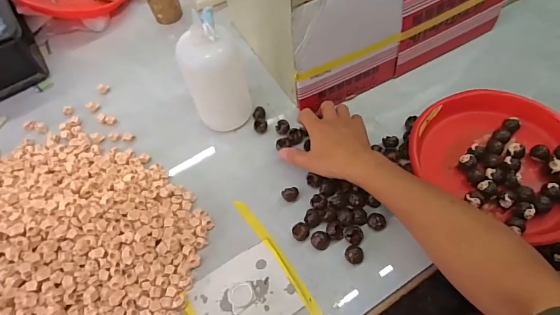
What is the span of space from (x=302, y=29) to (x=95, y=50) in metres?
0.51

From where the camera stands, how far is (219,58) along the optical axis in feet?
1.75

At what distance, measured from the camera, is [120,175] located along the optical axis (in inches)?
23.67

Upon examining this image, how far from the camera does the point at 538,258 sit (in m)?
0.39

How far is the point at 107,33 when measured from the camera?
83.5 centimetres

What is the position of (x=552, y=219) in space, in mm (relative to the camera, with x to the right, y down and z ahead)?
(366, 84, 514)

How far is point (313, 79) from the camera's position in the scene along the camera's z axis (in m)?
0.60

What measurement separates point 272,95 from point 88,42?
0.45 metres

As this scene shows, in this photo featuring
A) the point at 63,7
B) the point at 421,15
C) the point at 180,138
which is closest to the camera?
the point at 421,15

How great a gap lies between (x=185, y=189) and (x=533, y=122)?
0.55m

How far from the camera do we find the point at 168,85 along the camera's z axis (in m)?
0.74

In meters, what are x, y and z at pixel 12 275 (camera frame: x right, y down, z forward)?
(-0.352, 0.156, 0.502)

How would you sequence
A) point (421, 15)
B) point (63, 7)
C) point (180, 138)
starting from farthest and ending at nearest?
point (63, 7) > point (180, 138) > point (421, 15)

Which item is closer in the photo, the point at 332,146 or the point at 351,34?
the point at 332,146

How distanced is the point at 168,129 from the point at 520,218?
56.4 centimetres

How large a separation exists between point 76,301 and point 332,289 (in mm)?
338

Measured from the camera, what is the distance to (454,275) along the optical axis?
0.43m

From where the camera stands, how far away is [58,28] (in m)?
0.82

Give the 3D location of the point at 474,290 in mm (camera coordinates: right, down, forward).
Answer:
(211, 144, 415)

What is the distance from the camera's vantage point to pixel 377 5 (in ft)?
2.20

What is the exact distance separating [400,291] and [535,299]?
0.17m

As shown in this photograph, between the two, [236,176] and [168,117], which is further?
[168,117]

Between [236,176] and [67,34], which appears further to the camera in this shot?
[67,34]
